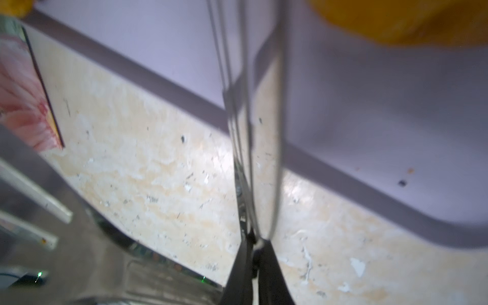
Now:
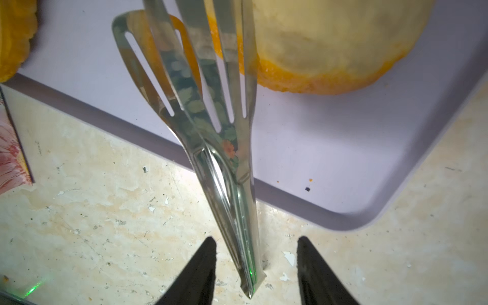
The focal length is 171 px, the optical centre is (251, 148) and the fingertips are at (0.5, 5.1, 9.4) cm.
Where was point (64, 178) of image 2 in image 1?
[94, 144]
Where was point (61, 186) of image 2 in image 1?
[91, 153]
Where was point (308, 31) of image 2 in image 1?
out of view
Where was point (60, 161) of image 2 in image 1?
[89, 124]
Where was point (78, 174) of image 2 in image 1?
[108, 141]
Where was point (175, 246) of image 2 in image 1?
[211, 233]
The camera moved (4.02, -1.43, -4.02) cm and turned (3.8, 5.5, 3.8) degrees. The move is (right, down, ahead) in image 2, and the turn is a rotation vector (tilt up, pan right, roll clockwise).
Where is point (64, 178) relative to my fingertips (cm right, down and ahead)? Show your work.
Match in image 1: (94, 144)
Lens distortion: small, but non-square pixels can throw off triangulation
Depth ≈ 20.1 cm
Right of the camera ≈ -22.1 cm
Down from the camera ≈ 3.2 cm
Offset = (right, down, depth) - fingertips = (-22.1, 3.2, 20.1) - (0.5, 5.1, 9.4) = (-22.6, -1.9, 10.7) cm
Would the fingertips close on that exact spot? no
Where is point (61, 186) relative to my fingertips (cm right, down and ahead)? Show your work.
Match in image 1: (91, 153)
Lens distortion: small
Corrected for the turn = (91, 153) rotated by (-3.8, -5.5, -3.8) degrees = (57, 178)
Parallax in y = 178 - 186 = -8 px, too small to triangulate
Depth ≈ 20.7 cm
Right of the camera ≈ -23.1 cm
Down from the camera ≈ 4.3 cm
Offset = (right, down, depth) - fingertips = (-23.1, 4.3, 20.7) - (0.5, 5.1, 9.4) = (-23.6, -0.8, 11.3) cm
Would the fingertips close on that exact spot? no
